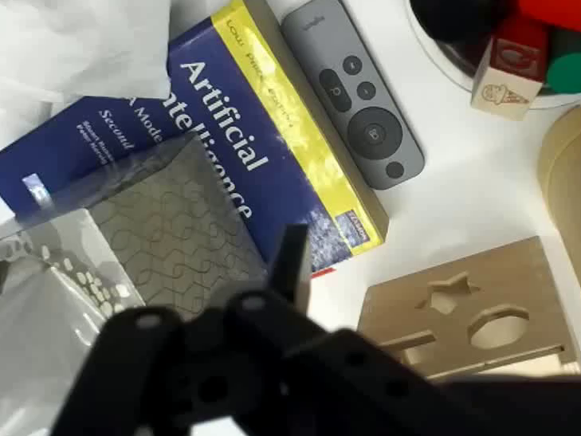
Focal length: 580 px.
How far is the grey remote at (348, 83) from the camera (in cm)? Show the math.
Actual span ≈ 13.8 cm
Edges: (304, 5), (403, 180)
Span in the image = √((403 − 304)² + (180 − 5)²) = 201 px
Distance = focal length × actual span ÷ span in the image = 580 × 13.8 ÷ 201 = 39.8 cm
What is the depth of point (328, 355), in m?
0.09
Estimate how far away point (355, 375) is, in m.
0.09
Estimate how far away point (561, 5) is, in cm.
30.3
